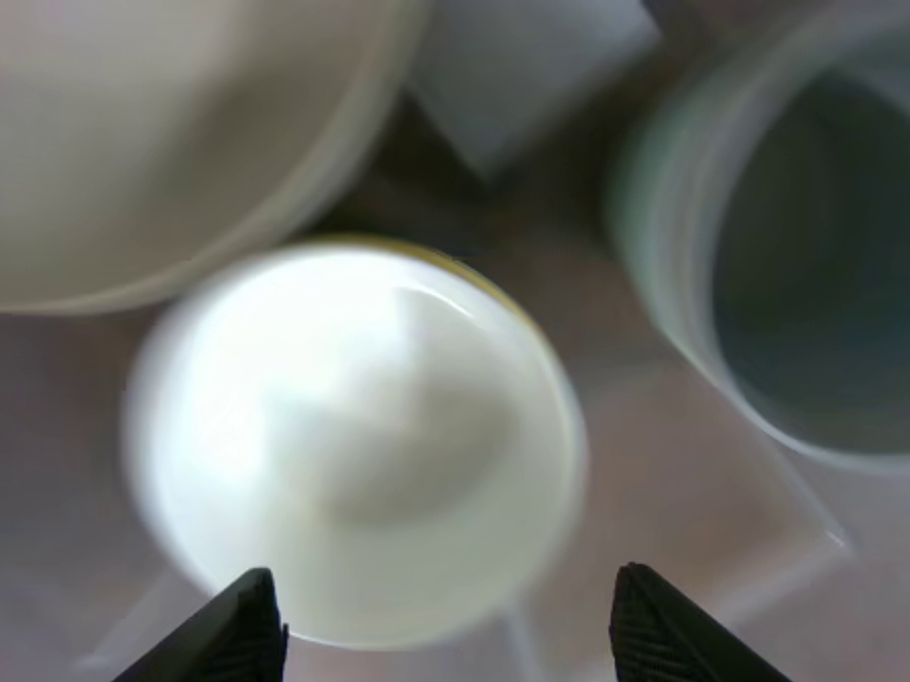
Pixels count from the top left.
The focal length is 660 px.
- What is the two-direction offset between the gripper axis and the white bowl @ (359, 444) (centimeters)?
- 3.1 cm to the left, 4.6 cm down
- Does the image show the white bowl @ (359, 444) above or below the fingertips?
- above
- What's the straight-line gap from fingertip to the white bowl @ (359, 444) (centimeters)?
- approximately 12.6 cm
